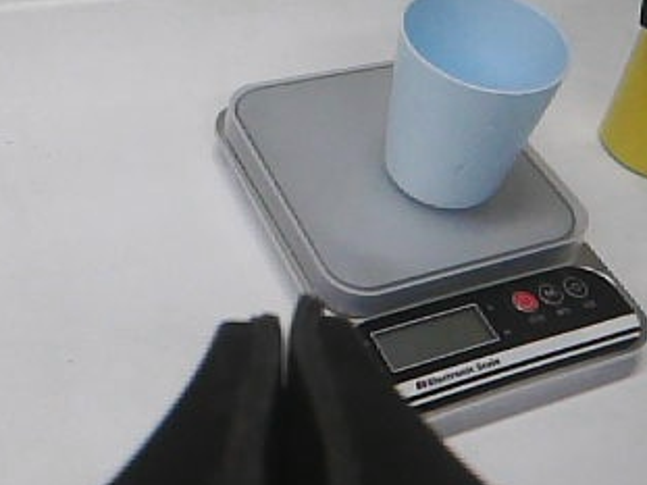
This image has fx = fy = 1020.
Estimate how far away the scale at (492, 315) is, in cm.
50.0
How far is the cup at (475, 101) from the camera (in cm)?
43.5
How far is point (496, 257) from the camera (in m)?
0.47
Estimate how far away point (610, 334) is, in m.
0.46
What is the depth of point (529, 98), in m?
0.42
